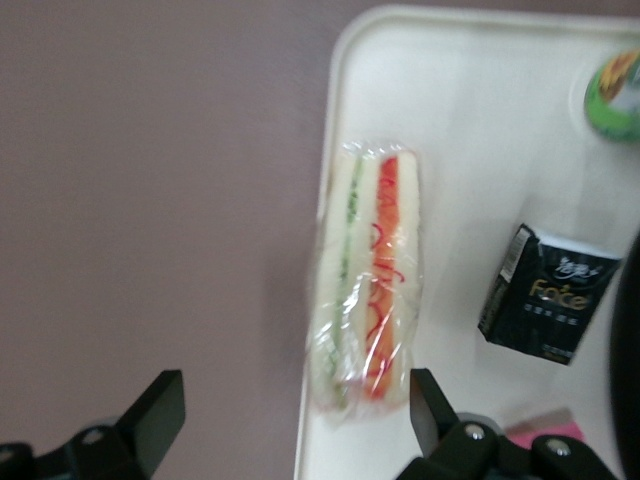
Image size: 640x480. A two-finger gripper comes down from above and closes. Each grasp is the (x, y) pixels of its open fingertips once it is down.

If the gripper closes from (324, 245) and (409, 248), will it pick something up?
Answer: No

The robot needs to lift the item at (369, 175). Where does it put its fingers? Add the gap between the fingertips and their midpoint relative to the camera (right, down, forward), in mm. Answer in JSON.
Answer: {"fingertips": [[302, 257], [433, 249]], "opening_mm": 85, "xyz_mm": [27, 8, 249]}

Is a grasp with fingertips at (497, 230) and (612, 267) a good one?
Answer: Yes

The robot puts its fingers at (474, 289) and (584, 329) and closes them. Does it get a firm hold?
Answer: Yes

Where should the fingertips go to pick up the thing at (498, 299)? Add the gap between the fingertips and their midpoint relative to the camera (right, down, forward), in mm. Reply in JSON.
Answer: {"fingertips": [[468, 266], [611, 303]], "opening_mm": 89, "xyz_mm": [134, 28, 239]}

